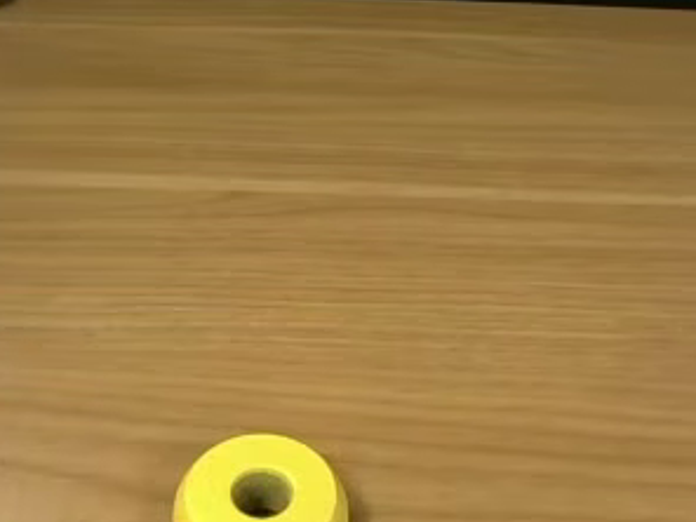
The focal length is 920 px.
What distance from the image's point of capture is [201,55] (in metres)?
0.520

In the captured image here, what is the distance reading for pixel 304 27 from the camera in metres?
0.558

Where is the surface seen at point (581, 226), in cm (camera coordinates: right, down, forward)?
(10.1, -1.5, 40.2)

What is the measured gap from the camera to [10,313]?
33.5 cm

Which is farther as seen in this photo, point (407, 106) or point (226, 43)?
point (226, 43)

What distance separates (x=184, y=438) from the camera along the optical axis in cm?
29.3

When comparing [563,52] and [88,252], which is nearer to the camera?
[88,252]

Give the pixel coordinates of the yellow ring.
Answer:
(264, 520)

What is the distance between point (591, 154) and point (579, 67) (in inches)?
3.94

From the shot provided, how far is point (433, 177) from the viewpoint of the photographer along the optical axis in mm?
427

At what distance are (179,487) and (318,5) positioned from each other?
1.317ft

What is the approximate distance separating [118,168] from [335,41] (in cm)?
18.1

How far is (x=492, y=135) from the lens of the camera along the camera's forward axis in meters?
0.463

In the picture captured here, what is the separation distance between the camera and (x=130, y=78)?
492 mm

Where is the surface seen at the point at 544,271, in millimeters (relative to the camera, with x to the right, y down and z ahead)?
(79, 4, 374)

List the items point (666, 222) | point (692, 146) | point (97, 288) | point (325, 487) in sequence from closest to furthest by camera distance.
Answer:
point (325, 487)
point (97, 288)
point (666, 222)
point (692, 146)

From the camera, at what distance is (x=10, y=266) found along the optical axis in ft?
1.173

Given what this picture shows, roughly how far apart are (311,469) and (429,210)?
174mm
